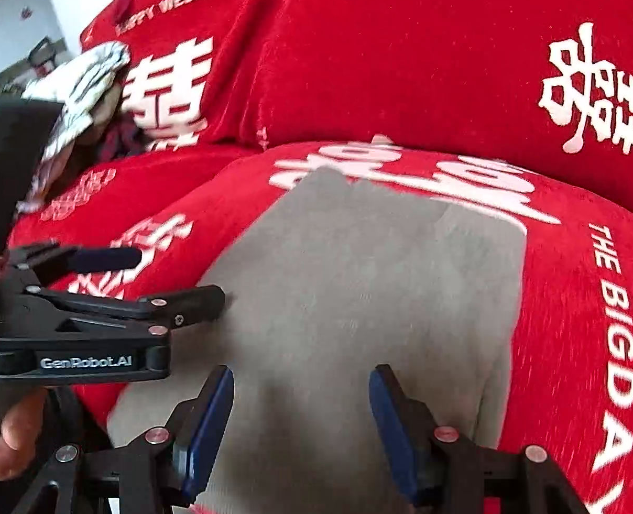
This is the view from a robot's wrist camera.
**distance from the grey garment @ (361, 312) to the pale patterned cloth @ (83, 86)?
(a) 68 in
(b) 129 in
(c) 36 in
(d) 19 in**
(c) 36 in

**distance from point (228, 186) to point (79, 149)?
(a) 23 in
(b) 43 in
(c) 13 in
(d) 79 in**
(a) 23 in

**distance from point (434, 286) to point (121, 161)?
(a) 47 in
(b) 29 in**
(b) 29 in

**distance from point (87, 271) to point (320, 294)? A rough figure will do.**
6 in

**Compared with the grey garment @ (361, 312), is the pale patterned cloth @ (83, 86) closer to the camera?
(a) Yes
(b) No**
(b) No

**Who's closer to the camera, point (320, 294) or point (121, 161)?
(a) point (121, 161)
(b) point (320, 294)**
(b) point (320, 294)

